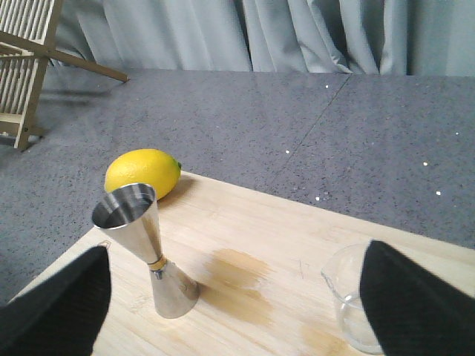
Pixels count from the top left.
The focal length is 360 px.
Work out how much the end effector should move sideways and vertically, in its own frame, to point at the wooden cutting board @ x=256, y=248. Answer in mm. 18 mm to the right / 123 mm down
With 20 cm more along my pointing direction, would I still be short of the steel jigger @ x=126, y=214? no
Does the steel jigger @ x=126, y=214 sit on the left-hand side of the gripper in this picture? yes
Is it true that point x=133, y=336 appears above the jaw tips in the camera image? no
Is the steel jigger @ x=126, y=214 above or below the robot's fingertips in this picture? above
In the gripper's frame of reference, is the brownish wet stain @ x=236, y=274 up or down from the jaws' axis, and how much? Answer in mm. 134 mm down
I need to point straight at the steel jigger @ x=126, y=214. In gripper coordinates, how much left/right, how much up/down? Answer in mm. 86 mm to the left / 60 mm down
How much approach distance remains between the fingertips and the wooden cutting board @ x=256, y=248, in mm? about 202 mm
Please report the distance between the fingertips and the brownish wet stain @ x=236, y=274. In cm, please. about 22.3 cm
